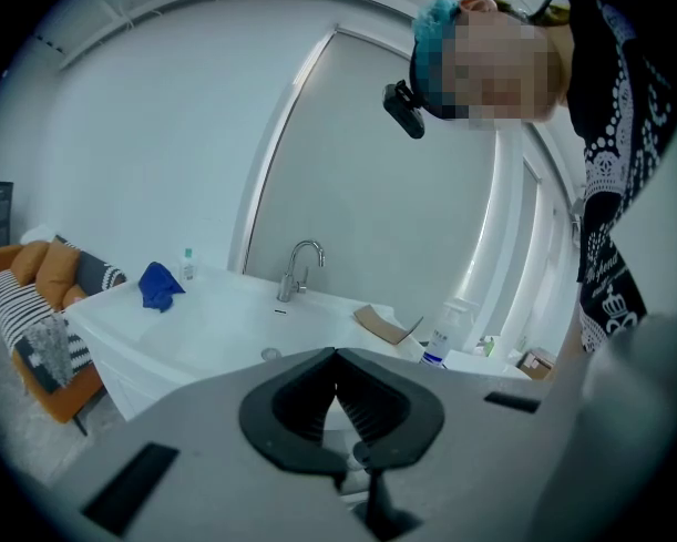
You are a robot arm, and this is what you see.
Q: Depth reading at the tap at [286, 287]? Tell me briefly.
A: The tap at [286, 287] sits about 61 centimeters away.
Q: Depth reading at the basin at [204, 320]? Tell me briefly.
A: The basin at [204, 320] sits about 38 centimeters away.
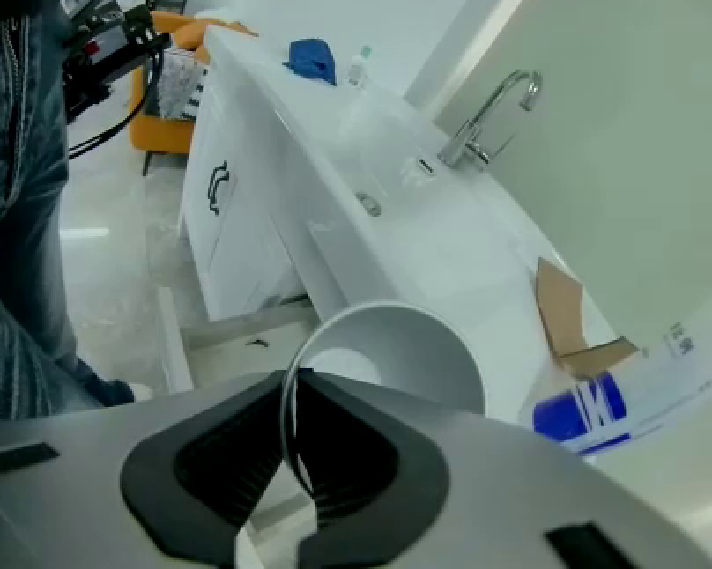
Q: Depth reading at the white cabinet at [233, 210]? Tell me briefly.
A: The white cabinet at [233, 210] sits about 47 centimeters away.
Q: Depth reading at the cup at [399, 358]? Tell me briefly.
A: The cup at [399, 358] sits about 14 centimeters away.
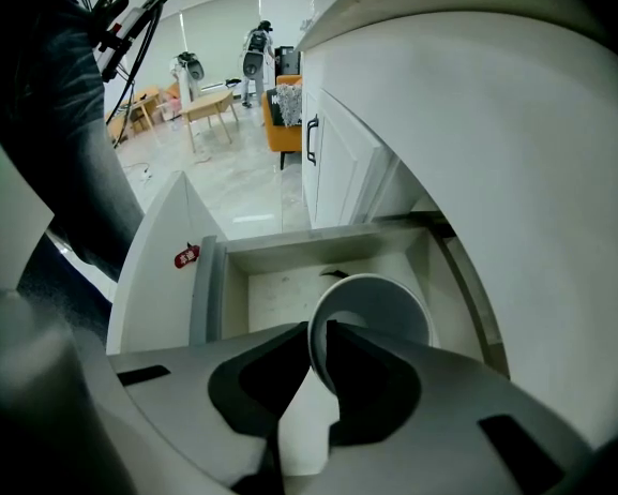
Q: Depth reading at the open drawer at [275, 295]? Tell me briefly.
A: The open drawer at [275, 295] sits about 18 centimeters away.
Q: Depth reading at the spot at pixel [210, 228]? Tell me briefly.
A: The spot at pixel [210, 228] sits about 14 centimeters away.
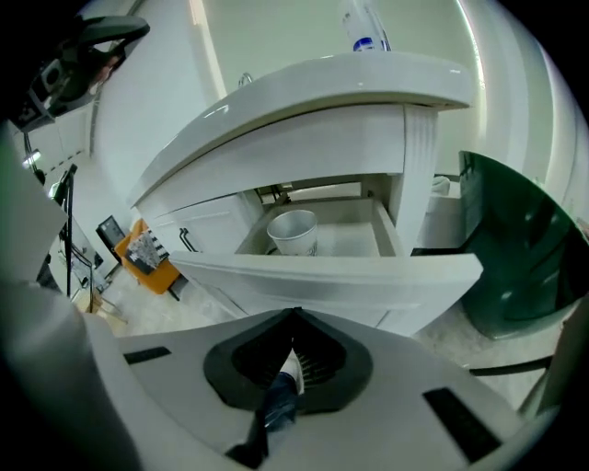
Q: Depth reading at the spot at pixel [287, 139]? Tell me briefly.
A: The spot at pixel [287, 139] sits about 17 centimeters away.
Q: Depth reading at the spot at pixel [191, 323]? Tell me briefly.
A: The spot at pixel [191, 323] sits about 71 centimeters away.
